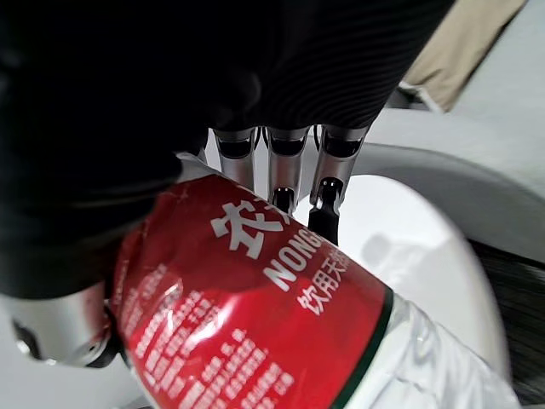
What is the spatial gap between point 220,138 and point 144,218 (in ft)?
0.235

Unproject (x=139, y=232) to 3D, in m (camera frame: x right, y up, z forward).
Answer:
(-0.034, -0.005, 0.071)

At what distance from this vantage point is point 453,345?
7.2 centimetres

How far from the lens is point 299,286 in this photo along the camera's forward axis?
6.9cm

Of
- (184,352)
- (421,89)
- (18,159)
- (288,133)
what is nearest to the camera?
(18,159)

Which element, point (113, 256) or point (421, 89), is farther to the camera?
point (421, 89)

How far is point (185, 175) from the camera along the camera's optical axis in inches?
3.22

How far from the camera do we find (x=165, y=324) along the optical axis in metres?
0.064

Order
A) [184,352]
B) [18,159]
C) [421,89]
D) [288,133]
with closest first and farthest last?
[18,159]
[184,352]
[288,133]
[421,89]

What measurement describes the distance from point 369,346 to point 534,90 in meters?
0.476

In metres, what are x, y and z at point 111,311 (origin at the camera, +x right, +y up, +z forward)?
(-0.044, -0.027, 0.073)

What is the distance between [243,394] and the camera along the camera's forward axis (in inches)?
2.40

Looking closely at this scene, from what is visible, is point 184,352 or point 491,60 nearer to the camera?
point 184,352

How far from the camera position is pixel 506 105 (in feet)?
1.193

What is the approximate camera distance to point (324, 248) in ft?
0.265

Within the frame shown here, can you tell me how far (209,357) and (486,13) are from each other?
0.680m

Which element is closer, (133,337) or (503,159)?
(133,337)

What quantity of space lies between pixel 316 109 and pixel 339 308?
0.056m

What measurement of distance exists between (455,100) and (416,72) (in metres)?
0.103

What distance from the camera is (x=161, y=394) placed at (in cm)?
6.6

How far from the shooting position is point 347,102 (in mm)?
74

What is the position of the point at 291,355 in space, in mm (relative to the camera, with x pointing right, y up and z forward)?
(6, -33, 61)
